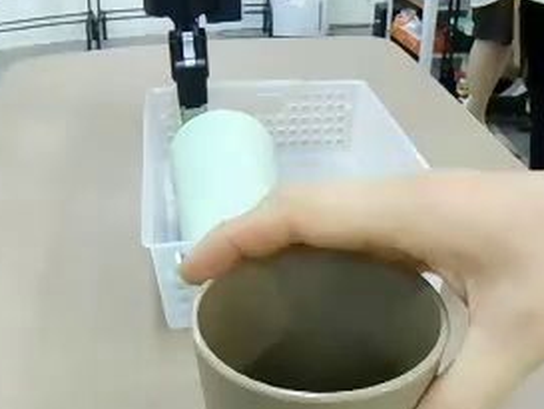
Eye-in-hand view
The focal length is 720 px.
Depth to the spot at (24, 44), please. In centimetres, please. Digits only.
394.9
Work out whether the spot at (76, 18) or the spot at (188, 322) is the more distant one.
spot at (76, 18)
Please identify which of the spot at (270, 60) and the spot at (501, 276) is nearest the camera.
spot at (501, 276)
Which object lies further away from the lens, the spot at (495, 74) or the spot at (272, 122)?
spot at (495, 74)
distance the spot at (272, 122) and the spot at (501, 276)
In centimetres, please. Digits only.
50.9
